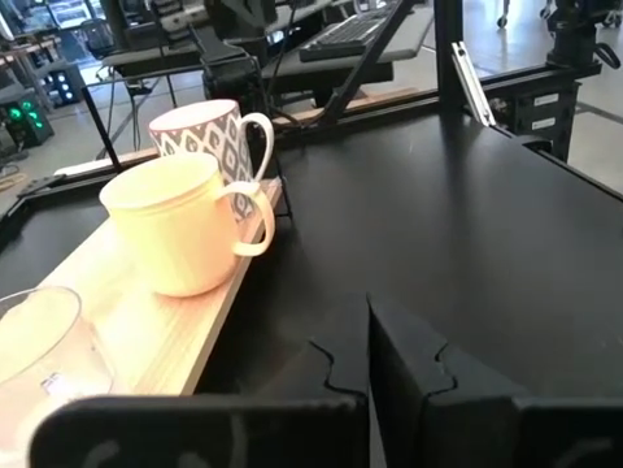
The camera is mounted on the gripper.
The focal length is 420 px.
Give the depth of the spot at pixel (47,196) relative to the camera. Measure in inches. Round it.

roughly 27 inches

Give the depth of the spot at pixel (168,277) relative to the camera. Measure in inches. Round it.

roughly 12 inches

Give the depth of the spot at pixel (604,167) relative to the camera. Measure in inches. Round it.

roughly 86 inches

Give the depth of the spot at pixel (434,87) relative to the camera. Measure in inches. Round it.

roughly 31 inches

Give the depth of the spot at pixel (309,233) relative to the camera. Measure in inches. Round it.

roughly 18 inches

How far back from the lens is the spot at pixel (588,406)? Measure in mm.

roughly 34 millimetres

